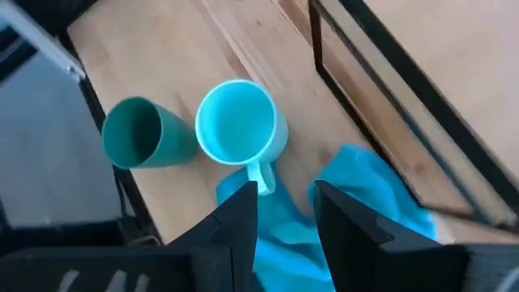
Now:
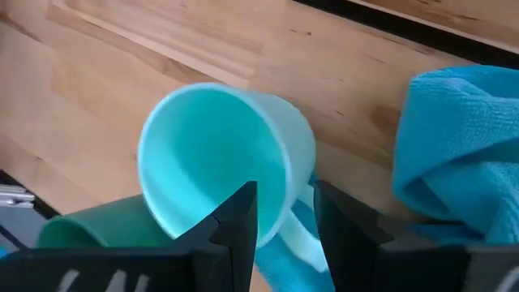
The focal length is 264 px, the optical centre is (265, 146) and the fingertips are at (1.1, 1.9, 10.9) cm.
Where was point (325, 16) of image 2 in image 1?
[328, 91]
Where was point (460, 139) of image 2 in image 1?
[350, 179]
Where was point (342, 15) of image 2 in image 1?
[336, 97]
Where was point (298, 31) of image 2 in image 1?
[311, 89]
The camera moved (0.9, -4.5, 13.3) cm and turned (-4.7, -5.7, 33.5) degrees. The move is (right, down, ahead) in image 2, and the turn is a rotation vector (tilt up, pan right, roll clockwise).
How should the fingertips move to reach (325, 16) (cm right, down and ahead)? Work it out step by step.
In image 1: (328, 91)
Lens distortion: small, but there's too little parallax to triangulate reliably
Depth ≈ 18.6 cm
Right of the camera = (x - centre x) × depth / focal length = (325 - 265) × 18.6 / 264 = 4.2 cm
Down from the camera = (y - centre y) × depth / focal length = (16 - 146) × 18.6 / 264 = -9.2 cm
From the fingertips = (right, down, depth) - fingertips = (4.2, -9.2, 18.6) - (1.1, 1.9, 10.9) = (3.1, -11.1, 7.7) cm
Is that point where the fingertips would close? no
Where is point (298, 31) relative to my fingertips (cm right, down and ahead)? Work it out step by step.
In image 1: (311, 89)
Lens distortion: small, but there's too little parallax to triangulate reliably
Depth ≈ 19.4 cm
Right of the camera = (x - centre x) × depth / focal length = (298 - 265) × 19.4 / 264 = 2.4 cm
Down from the camera = (y - centre y) × depth / focal length = (31 - 146) × 19.4 / 264 = -8.5 cm
From the fingertips = (right, down, depth) - fingertips = (2.4, -8.5, 19.4) - (1.1, 1.9, 10.9) = (1.3, -10.4, 8.5) cm
Is that point where the fingertips would close? no
